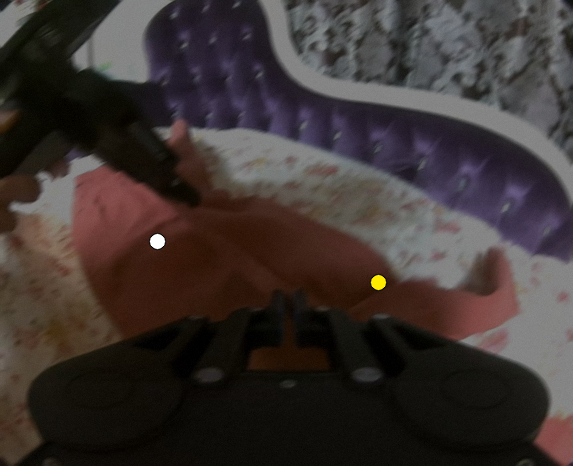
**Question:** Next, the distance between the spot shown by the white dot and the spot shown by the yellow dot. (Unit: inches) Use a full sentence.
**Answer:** The 3D distance between the spot shown by the white dot and the spot shown by the yellow dot comes to 9.7 in.

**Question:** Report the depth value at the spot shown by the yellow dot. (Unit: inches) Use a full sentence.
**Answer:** In this image, the depth of the spot shown by the yellow dot is roughly 10.2 in.

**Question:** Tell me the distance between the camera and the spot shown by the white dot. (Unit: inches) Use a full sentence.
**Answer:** Relative to the camera, the spot shown by the white dot sits at a depth of 11.1 in.

